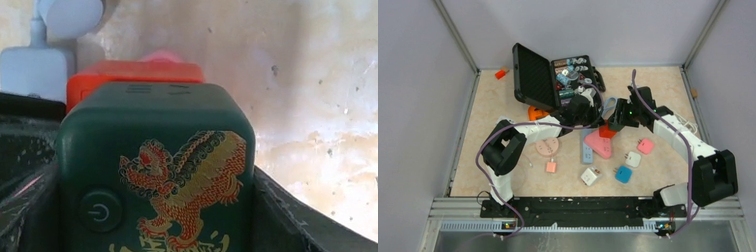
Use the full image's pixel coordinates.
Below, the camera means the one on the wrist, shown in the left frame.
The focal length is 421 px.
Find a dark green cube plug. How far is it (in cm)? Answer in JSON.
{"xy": [155, 199], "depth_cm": 11.8}
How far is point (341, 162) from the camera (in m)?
0.238
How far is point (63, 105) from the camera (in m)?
0.185
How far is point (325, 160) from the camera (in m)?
0.241
